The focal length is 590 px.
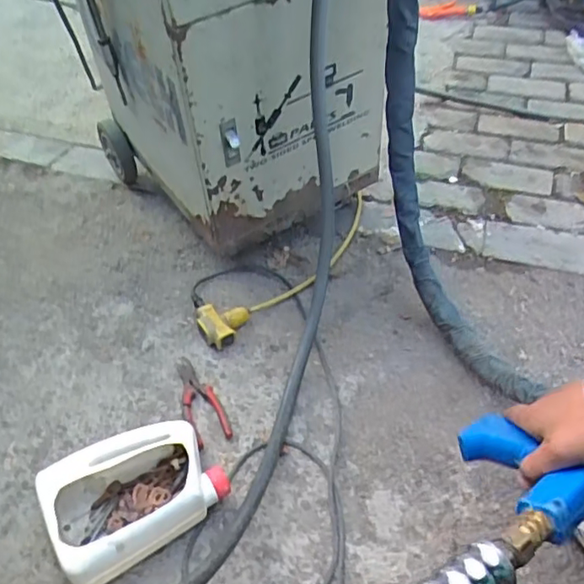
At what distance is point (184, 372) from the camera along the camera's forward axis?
100.0 cm

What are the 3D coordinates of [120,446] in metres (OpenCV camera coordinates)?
(-0.246, 0.221, 0.843)

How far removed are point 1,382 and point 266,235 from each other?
0.545 metres

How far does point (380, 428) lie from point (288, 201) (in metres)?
0.442

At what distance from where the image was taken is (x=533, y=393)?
2.875 ft

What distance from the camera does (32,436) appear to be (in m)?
0.933

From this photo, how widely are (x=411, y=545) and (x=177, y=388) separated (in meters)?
0.433

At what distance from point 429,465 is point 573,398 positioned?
39.1 cm

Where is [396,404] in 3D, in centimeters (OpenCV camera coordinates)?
(16.7, 18.0, 95.7)

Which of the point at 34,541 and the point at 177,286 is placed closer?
the point at 34,541

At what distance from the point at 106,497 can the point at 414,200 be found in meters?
0.661

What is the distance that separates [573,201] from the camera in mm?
1264

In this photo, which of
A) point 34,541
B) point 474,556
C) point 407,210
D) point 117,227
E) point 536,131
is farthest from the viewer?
point 536,131

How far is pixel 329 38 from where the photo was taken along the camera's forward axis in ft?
2.860

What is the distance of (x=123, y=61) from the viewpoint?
3.405 ft

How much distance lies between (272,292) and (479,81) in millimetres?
887

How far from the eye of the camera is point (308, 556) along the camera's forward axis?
797 millimetres

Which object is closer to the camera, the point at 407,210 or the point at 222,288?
the point at 407,210

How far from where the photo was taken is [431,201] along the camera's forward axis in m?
1.276

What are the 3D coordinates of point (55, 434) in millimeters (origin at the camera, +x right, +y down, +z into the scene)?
(-378, 227, 933)

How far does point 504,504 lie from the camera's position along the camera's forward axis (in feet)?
2.742

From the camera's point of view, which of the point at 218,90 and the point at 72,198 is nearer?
the point at 218,90

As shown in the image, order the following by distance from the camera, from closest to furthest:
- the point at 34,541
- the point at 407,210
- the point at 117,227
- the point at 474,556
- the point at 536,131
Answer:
1. the point at 474,556
2. the point at 34,541
3. the point at 407,210
4. the point at 117,227
5. the point at 536,131
